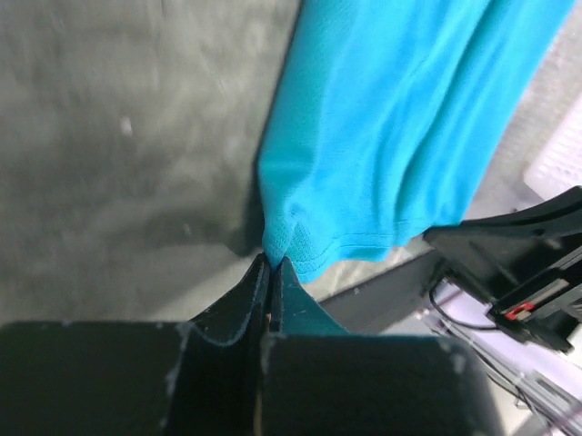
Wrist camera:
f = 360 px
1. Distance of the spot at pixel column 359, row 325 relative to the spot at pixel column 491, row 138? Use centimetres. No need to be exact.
20 cm.
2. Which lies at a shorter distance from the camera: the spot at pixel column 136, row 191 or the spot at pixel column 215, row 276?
The spot at pixel column 136, row 191.
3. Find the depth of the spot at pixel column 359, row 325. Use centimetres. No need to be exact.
35 cm.
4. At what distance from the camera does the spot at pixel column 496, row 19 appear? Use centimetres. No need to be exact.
18 cm.
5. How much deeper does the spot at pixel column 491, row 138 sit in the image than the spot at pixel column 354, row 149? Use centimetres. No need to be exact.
9 cm.
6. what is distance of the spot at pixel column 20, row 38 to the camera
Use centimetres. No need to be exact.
7 cm.
